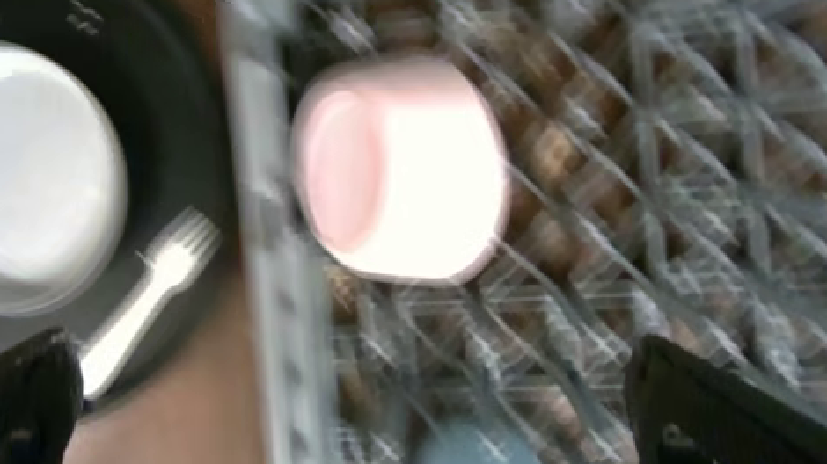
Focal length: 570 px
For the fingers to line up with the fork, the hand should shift 12cm left.
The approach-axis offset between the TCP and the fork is 26cm.
